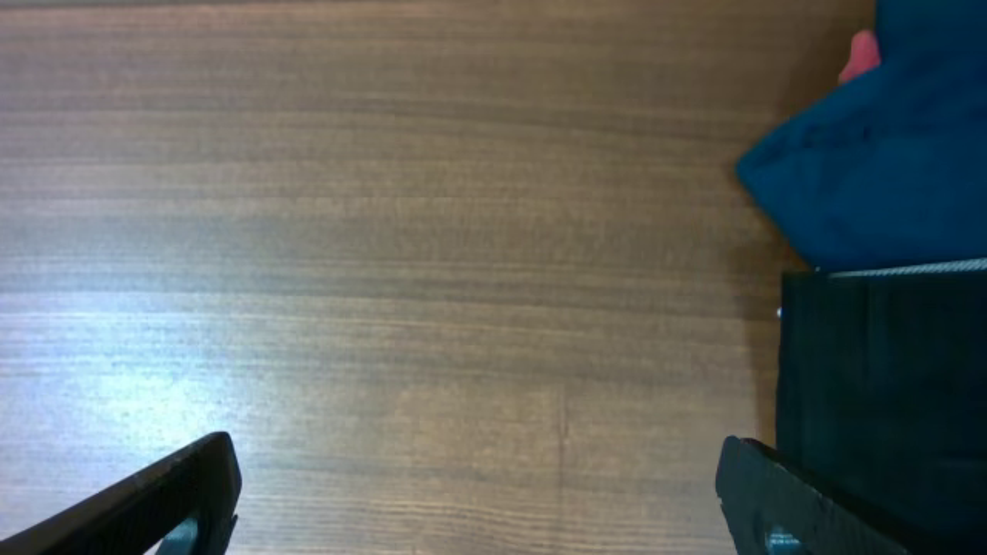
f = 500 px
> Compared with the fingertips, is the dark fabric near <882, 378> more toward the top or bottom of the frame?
top
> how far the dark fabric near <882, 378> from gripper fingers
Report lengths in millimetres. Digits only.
257
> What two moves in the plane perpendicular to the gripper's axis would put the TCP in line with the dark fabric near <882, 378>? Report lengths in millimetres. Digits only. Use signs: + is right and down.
201, 81
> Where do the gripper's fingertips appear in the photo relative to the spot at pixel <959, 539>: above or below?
above
